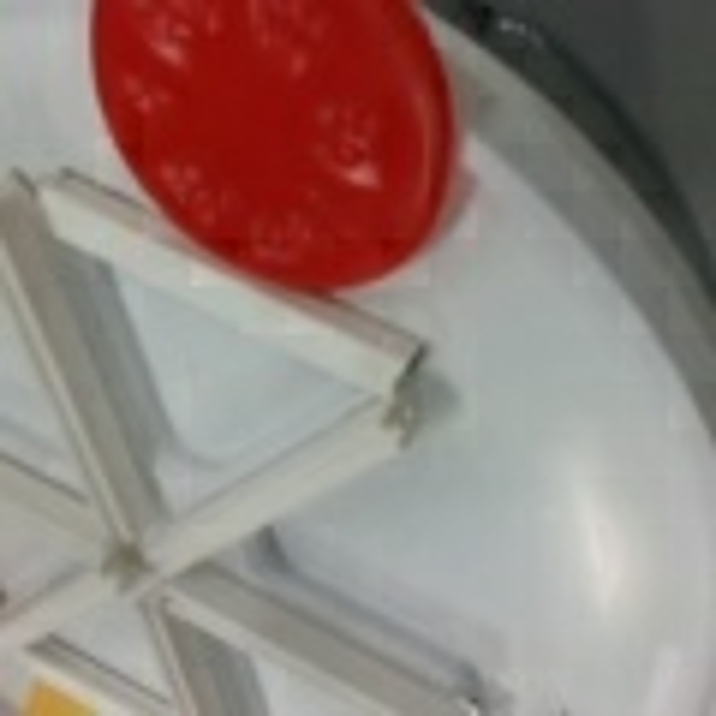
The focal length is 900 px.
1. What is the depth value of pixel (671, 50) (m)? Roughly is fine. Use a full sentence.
The estimated depth of pixel (671, 50) from the camera is 0.21 m.
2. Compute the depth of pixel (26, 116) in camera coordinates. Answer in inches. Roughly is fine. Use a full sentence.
The distance between the lens and pixel (26, 116) is 7 in.
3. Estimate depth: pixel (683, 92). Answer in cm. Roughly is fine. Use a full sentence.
Pixel (683, 92) appears at a camera distance of 22 cm.
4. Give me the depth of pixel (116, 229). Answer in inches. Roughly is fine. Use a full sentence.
Looking through the camera, pixel (116, 229) is about 7 in away.
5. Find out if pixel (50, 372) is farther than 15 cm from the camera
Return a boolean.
True
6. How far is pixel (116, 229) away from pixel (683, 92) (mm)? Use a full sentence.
Between pixel (116, 229) and pixel (683, 92), the distance is 134 mm.
